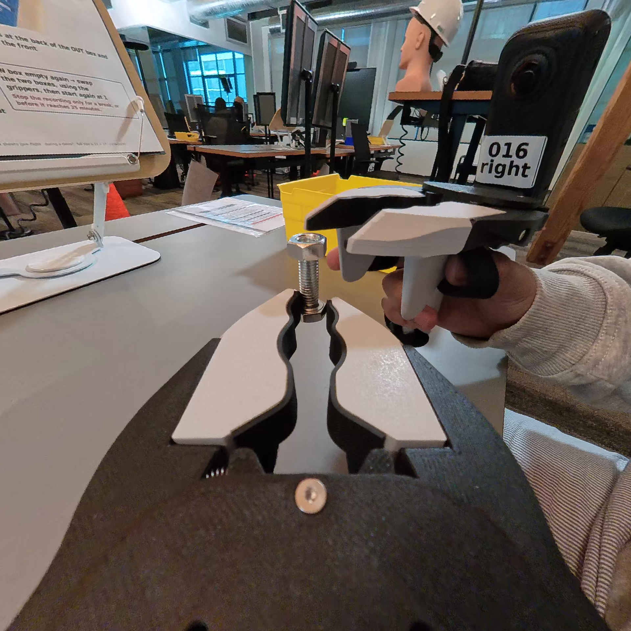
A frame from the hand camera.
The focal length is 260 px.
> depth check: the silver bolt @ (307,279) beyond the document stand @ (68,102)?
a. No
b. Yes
a
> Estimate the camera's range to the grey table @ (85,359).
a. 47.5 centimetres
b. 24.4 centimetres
b
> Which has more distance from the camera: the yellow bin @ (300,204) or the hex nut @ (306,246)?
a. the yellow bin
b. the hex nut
a
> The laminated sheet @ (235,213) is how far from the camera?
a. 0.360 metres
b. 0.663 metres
b
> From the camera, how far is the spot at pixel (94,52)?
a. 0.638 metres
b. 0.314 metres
b
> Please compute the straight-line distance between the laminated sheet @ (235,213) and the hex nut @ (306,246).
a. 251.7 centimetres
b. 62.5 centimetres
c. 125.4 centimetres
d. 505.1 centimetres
b
